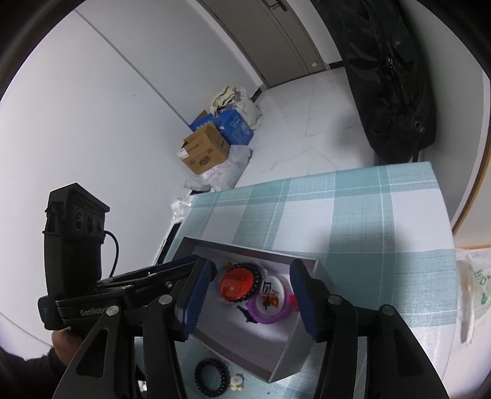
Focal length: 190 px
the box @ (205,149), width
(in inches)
Close to 11.3 in.

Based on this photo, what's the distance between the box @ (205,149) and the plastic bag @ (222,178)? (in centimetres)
Just about 21.0 cm.

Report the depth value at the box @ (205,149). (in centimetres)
Roughly 105.8 cm.

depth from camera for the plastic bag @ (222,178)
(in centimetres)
Roughly 106.6 cm from the viewpoint.

